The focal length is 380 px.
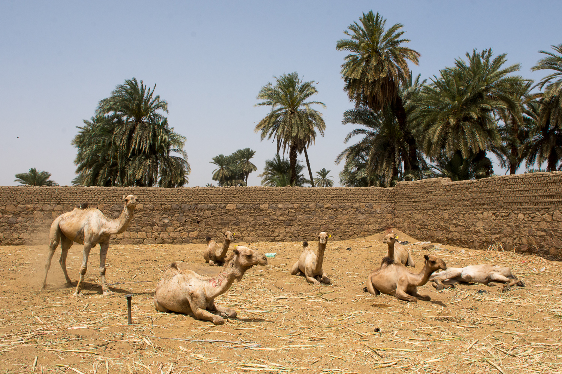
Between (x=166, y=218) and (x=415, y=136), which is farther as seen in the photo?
(x=415, y=136)

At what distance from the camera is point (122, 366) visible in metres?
4.23

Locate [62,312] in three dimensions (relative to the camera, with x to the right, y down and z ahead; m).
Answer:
(-3.58, 2.07, 6.18)

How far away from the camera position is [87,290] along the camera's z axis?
7.81 meters

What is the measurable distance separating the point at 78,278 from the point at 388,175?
20.2 m

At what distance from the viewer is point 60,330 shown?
530 cm

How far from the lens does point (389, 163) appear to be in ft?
83.4

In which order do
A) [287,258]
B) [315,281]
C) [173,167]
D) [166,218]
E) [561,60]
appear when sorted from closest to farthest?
[315,281]
[287,258]
[166,218]
[561,60]
[173,167]

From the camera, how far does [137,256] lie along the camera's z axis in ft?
41.3

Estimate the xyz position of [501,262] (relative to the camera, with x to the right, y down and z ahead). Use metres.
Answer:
(6.47, 2.21, 11.03)

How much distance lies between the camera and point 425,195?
15.6m

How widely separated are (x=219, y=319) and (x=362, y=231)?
482 inches

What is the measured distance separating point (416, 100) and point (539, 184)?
15.3 metres

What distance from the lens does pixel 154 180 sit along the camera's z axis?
27.0 metres

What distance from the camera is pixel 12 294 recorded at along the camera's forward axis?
742cm

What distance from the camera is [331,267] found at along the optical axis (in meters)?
11.2

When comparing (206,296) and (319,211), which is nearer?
(206,296)

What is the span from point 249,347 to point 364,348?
1.51 meters

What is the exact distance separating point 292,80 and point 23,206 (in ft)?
59.6

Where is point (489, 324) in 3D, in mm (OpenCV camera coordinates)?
(3337, 2201, 6039)

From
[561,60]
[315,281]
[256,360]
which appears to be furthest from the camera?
[561,60]

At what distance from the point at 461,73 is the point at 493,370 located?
20.6 metres

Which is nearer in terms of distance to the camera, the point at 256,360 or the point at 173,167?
the point at 256,360
